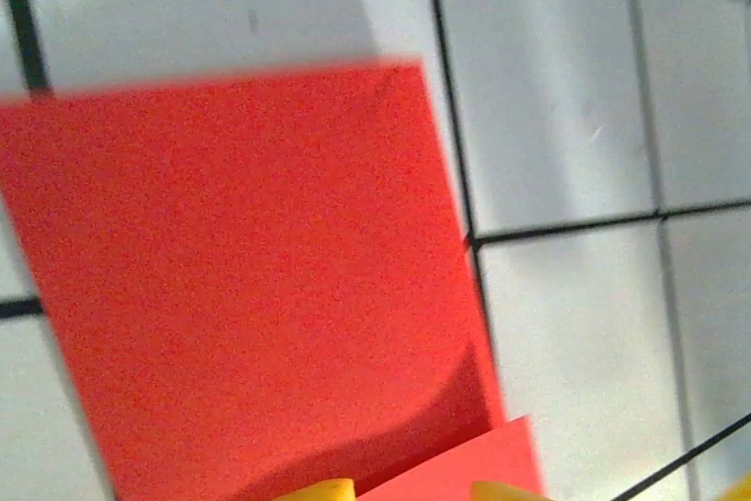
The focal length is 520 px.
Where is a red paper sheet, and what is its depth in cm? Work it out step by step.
Location: (242, 246)
Edges: (54, 328), (458, 230)
Size in the image = √((458 - 54)² + (328 - 230)²) = 416 px
Physical size ≈ 10.0 cm
Depth = focal length · physical size / size in the image = 520 · 10.0 / 416 = 12.5 cm
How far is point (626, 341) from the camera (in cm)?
19.3
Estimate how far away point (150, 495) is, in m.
0.105
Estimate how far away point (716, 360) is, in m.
0.229
